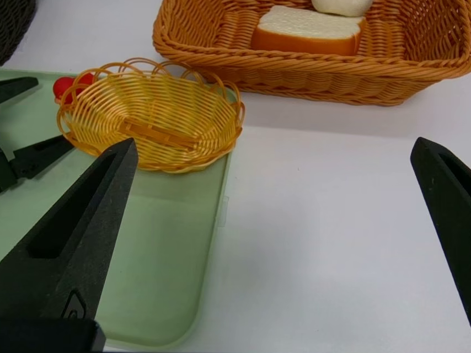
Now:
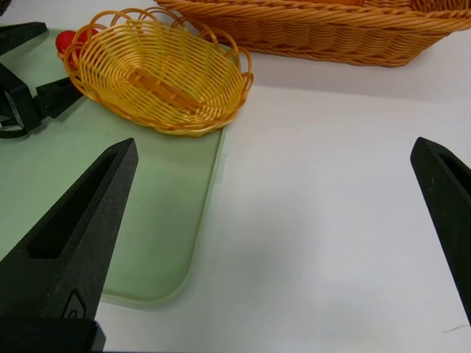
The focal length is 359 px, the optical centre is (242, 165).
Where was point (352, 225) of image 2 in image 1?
[353, 268]
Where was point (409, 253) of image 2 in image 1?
[409, 296]
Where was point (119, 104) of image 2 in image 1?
hidden
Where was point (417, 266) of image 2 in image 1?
[417, 309]
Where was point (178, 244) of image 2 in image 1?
[184, 289]
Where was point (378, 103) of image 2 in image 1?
[375, 142]
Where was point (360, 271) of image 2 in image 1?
[362, 314]
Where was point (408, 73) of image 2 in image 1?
[403, 111]
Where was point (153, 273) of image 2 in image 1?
[160, 320]
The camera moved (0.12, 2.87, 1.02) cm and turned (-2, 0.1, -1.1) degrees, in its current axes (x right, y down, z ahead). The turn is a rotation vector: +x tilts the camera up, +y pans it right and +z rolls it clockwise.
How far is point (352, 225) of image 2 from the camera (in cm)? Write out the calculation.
In image 1: (353, 268)
Lens distortion: small
With the camera's turn undone = (353, 268) rotated by (2, -0.1, 1.1) degrees = (349, 257)
Parallax in y = 257 − 225 = 32 px
Pixels from centre = 257 − 165 = 92 px
Depth = (focal length × move down − pixels from centre × move ahead) ÷ parallax = (359 × 2.87 − 92 × 1.02) ÷ 32 = (1030.33 − 93.84) ÷ 32 = 936.49 ÷ 32 = 29.3 cm
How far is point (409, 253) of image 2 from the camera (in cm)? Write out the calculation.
In image 1: (409, 296)
Lens distortion: small
With the camera's turn undone = (409, 296) rotated by (2, -0.1, 1.1) degrees = (404, 285)
Parallax in y = 285 − 253 = 32 px
Pixels from centre = 285 − 165 = 120 px
Depth = (focal length × move down − pixels from centre × move ahead) ÷ parallax = (359 × 2.87 − 120 × 1.02) ÷ 32 = (1030.33 − 122.4) ÷ 32 = 907.93 ÷ 32 = 28.4 cm
